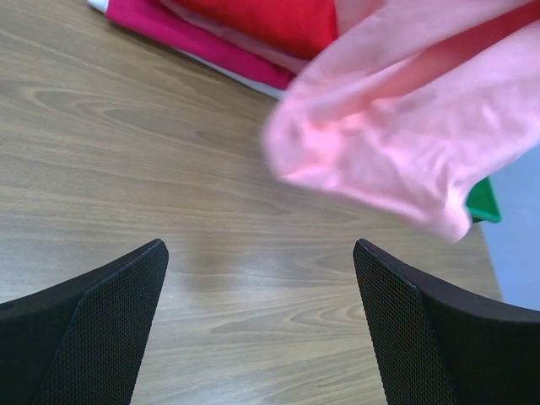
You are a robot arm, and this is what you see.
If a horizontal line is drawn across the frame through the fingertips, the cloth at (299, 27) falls above it.
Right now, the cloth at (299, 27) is 30 centimeters from the gripper tips.
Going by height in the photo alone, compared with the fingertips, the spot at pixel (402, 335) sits lower.
